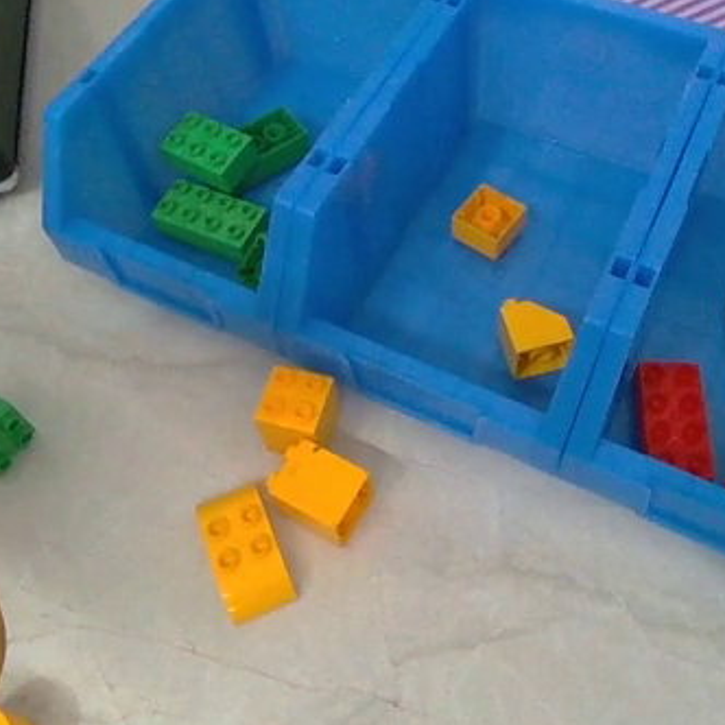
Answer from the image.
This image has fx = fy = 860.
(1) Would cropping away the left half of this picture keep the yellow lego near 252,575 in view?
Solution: No.
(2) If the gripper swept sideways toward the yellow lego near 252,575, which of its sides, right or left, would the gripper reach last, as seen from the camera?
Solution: Left.
